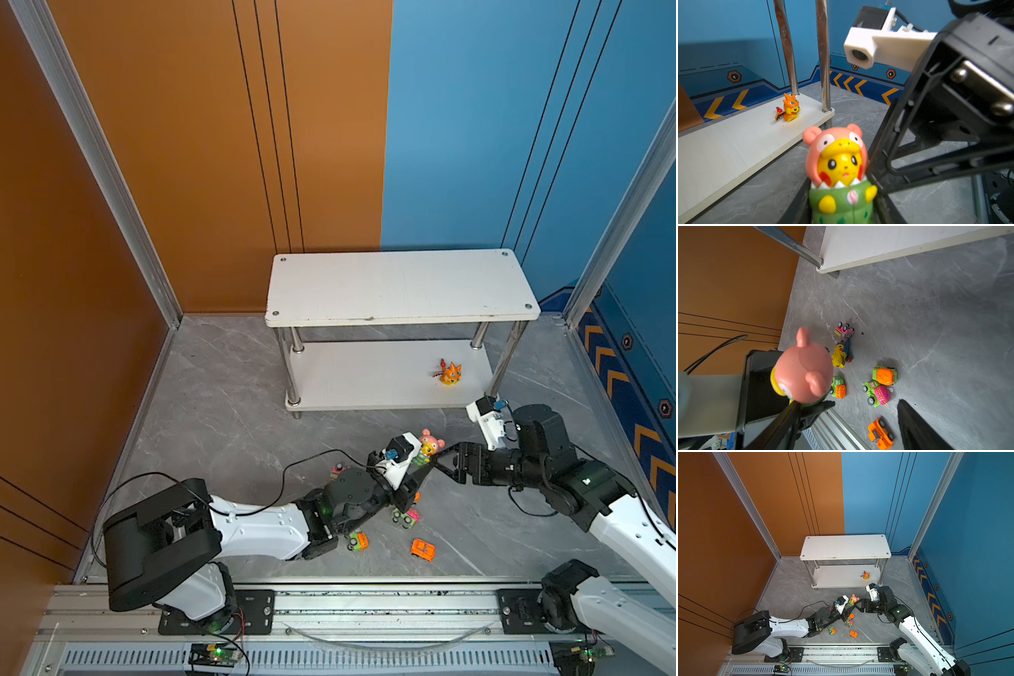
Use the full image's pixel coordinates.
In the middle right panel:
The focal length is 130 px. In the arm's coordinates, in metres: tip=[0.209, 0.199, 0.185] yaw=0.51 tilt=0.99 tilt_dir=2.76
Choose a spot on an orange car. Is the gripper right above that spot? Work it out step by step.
Orange car: pixel (880, 432)
Spot straight below the gripper: (916, 384)
Gap right in the picture ≈ -0.065 m
Gap up in the picture ≈ -0.081 m
Picture right, in the arm's axes = (cos(yaw), sin(yaw)) = (cos(0.51), sin(0.51)) = (0.873, 0.488)
Picture up, in the arm's axes = (-sin(yaw), cos(yaw)) = (-0.488, 0.873)
Move = gap right × picture right + gap up × picture up = -0.065 × (0.873, 0.488) + (-0.081) × (-0.488, 0.873) = (-0.017, -0.102) m
New position = tip + move = (0.209, 0.199) + (-0.017, -0.102) = (0.192, 0.097) m
Length of the move = √((-0.017)² + (-0.102)²) = 0.103 m
Lined up (within 0.02 m)? 0.103 ≥ 0.02, so no
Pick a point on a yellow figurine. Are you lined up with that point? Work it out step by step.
Yellow figurine: pixel (838, 356)
Spot straight below the gripper: (916, 384)
Gap right in the picture ≈ -0.150 m
Gap up in the picture ≈ 0.052 m
Picture right, in the arm's axes = (cos(yaw), sin(yaw)) = (cos(0.51), sin(0.51)) = (0.873, 0.488)
Picture up, in the arm's axes = (-sin(yaw), cos(yaw)) = (-0.488, 0.873)
Move = gap right × picture right + gap up × picture up = -0.150 × (0.873, 0.488) + 0.052 × (-0.488, 0.873) = (-0.156, -0.028) m
New position = tip + move = (0.209, 0.199) + (-0.156, -0.028) = (0.053, 0.171) m
Length of the move = √((-0.156)² + (-0.028)²) = 0.158 m
Lined up (within 0.02 m)? 0.158 ≥ 0.02, so no
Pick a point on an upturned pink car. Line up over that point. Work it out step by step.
Upturned pink car: pixel (845, 331)
Spot straight below the gripper: (916, 384)
Gap right in the picture ≈ -0.144 m
Gap up in the picture ≈ 0.111 m
Picture right, in the arm's axes = (cos(yaw), sin(yaw)) = (cos(0.51), sin(0.51)) = (0.873, 0.488)
Picture up, in the arm's axes = (-sin(yaw), cos(yaw)) = (-0.488, 0.873)
Move = gap right × picture right + gap up × picture up = -0.144 × (0.873, 0.488) + 0.111 × (-0.488, 0.873) = (-0.180, 0.027) m
New position = tip + move = (0.209, 0.199) + (-0.180, 0.027) = (0.029, 0.226) m
Length of the move = √((-0.180)² + 0.027²) = 0.182 m
Lined up before the move (within 0.02 m)? 0.182 ≥ 0.02, so no
